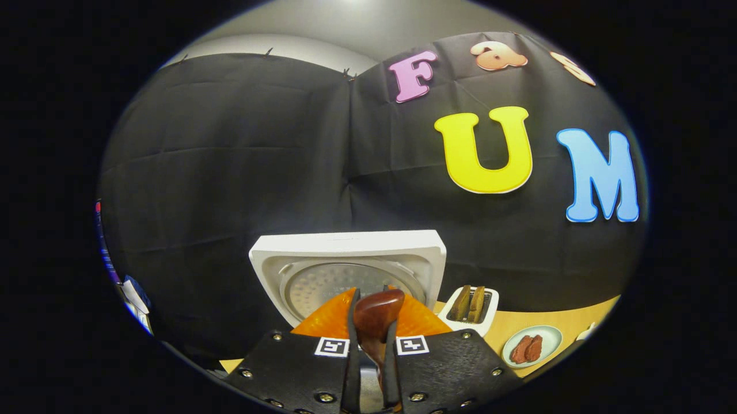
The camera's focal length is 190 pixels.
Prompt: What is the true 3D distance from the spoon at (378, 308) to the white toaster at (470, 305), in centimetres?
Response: ~35.7 cm

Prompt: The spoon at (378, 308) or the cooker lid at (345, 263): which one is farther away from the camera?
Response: the cooker lid

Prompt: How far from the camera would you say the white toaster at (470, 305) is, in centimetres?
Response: ~31.6 cm

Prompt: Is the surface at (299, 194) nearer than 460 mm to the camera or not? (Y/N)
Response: N

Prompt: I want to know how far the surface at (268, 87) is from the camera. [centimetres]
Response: ~63.1 cm

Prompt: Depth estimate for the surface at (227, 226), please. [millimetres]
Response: ~609 mm

